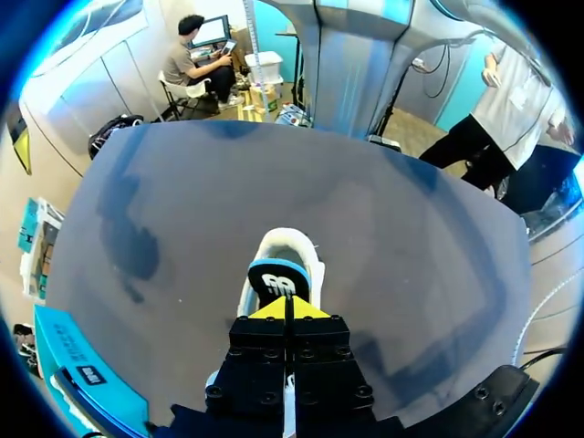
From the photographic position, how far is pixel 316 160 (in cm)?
35.1

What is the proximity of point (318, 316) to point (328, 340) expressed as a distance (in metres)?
0.017

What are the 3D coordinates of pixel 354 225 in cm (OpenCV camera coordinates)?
(10.2, 0.4, 29.5)

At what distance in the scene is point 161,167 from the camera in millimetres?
361

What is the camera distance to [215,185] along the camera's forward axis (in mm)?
332

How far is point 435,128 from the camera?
1617 millimetres

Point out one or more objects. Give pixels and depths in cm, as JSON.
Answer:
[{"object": "insole", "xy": [276, 276], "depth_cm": 16.2}]

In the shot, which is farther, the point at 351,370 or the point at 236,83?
the point at 236,83

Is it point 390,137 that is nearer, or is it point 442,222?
point 442,222

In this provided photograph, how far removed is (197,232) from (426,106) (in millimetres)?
2479

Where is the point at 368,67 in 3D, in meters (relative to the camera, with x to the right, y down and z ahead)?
(0.233, -0.465, 0.401)

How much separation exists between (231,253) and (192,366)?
19.7cm

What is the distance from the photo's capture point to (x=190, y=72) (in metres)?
1.078

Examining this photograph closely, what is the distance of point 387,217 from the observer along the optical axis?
30.0 cm

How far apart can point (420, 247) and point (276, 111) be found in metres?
1.757

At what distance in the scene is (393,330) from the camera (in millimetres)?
225

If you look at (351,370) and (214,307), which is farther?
(214,307)

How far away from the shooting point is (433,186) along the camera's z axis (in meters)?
0.329
